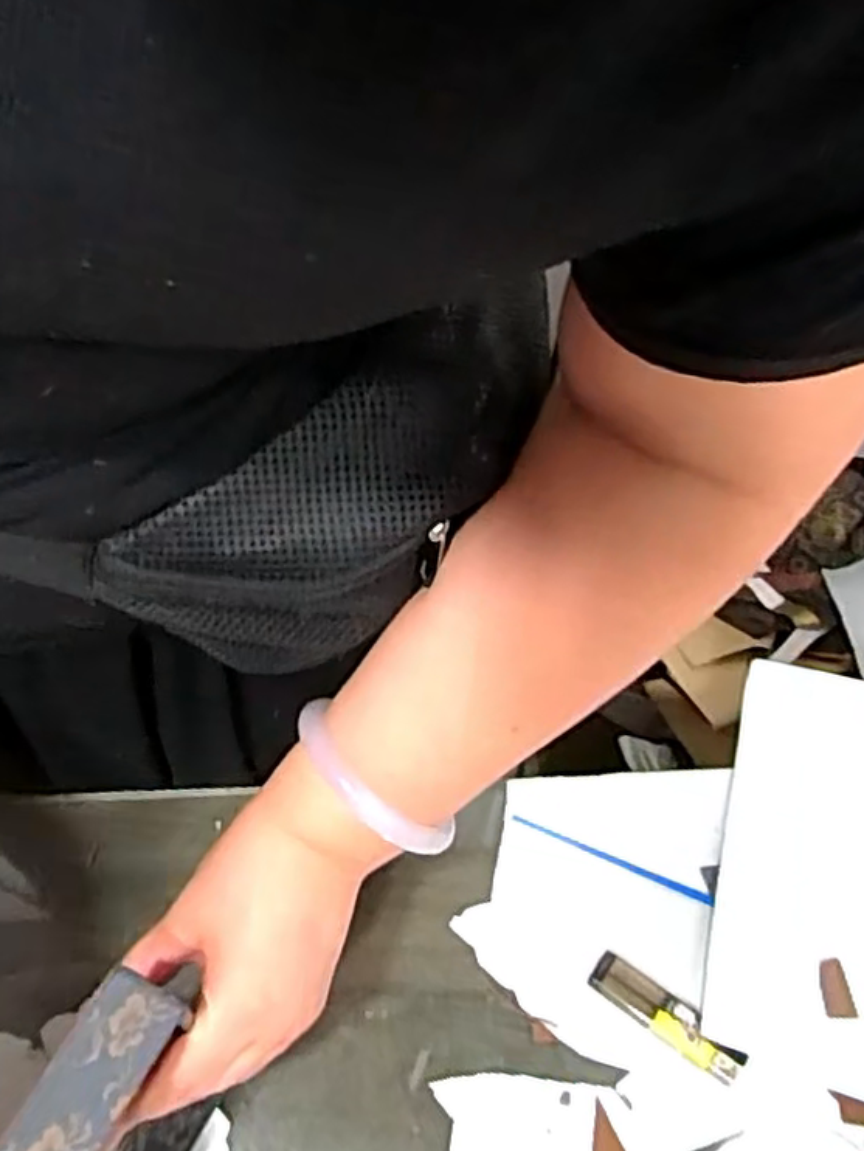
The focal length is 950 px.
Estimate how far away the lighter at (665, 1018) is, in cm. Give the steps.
Endpoints: (593, 967), (739, 1073)
True size: about 9.5 cm
Size in the image = sqrt((739 - 593)^2 + (1073 - 967)^2) = 180 px
Distance from the camera = focal length * true size / size in the image = 950 * 9.5 / 180 = 50.1 cm
